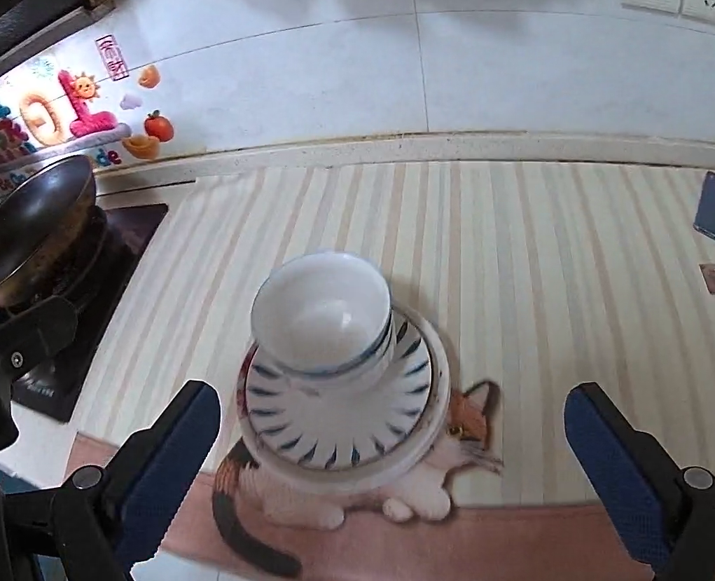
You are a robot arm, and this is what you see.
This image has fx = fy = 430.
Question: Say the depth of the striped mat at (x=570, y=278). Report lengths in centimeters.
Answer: 45.8 cm

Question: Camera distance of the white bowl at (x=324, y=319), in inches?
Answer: 15.9 in

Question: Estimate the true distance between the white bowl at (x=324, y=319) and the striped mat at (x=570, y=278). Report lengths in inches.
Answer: 11.1 in

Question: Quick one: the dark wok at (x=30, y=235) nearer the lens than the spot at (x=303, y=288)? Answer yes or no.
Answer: No

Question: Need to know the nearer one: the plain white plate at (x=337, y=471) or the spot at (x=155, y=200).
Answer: The plain white plate at (x=337, y=471)

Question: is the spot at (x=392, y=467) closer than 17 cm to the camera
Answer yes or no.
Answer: No

